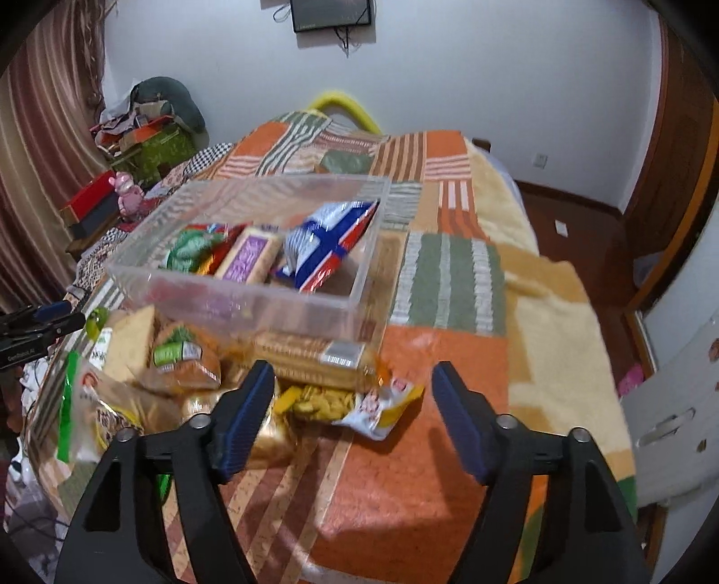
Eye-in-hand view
The long biscuit pack seen at (315, 360) lies at roughly fifteen centimetres from the camera.
The wooden floor seen at (580, 234) lies at roughly one hundred twenty centimetres from the camera.
The small white-yellow snack bag seen at (355, 404) lies at roughly fourteen centimetres from the camera.
The point at (257, 265) lies at roughly twenty-four centimetres from the camera.
The point at (252, 108) lies at roughly one hundred thirty-one centimetres from the camera.
The point at (402, 270) lies at roughly twenty-six centimetres from the camera.
From the viewpoint of this photo, the point at (451, 518) is eleven centimetres away.
